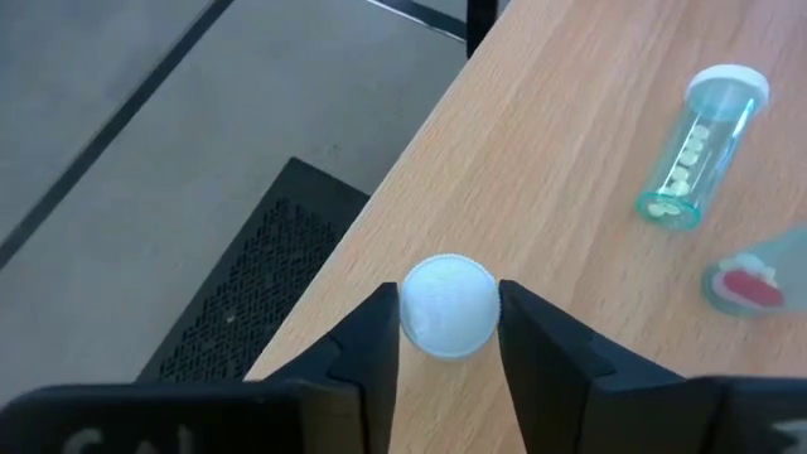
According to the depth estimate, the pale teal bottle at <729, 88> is 15.6 cm from the camera.
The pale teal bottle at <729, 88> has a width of 2.5 cm.
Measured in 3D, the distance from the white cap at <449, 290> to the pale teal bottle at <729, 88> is 14.4 cm.
